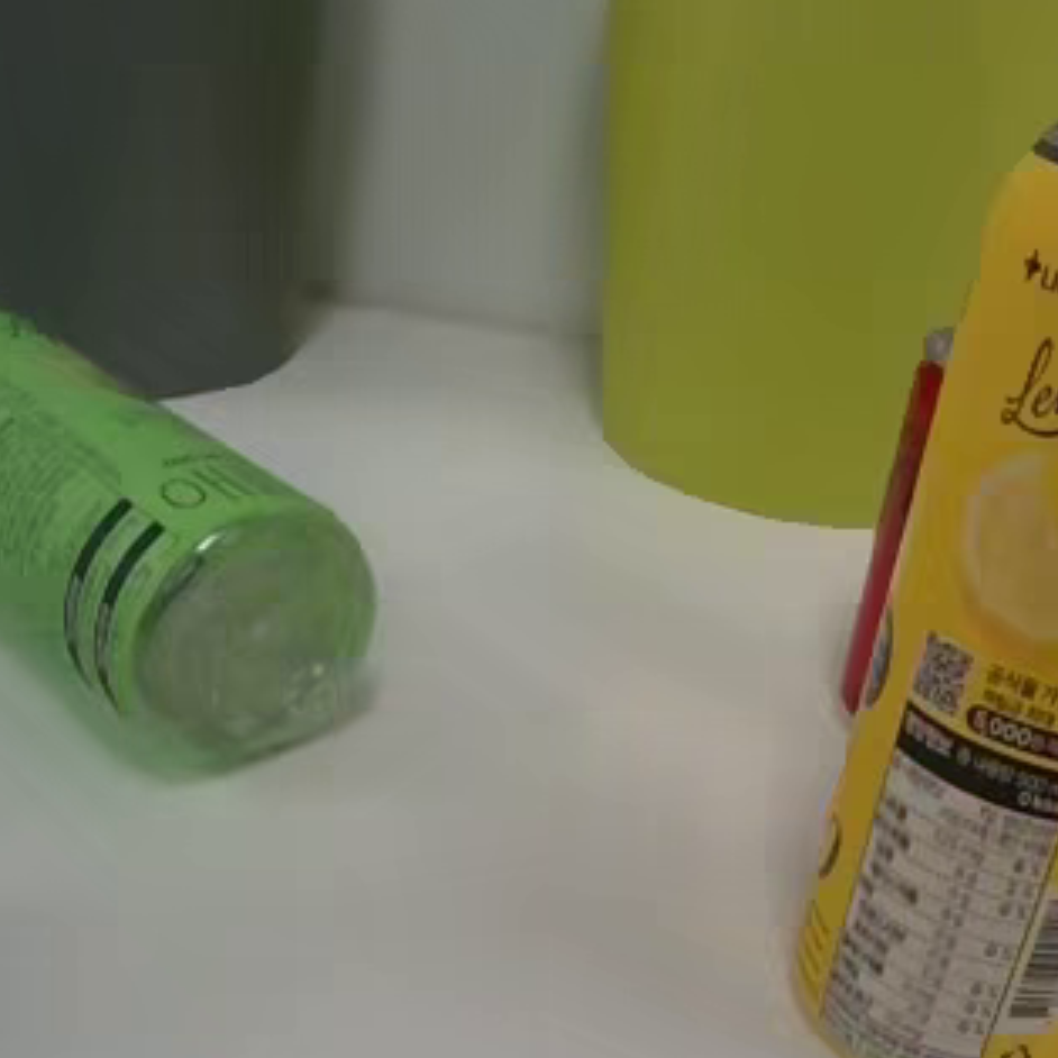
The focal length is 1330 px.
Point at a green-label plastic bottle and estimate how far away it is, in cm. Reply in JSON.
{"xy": [129, 530], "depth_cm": 27.2}
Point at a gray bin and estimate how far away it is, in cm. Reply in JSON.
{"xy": [109, 5], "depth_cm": 40.0}
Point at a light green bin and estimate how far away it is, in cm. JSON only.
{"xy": [867, 109], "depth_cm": 39.3}
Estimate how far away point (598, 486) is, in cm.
47.5
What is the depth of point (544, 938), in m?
0.273
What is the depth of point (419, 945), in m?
0.266
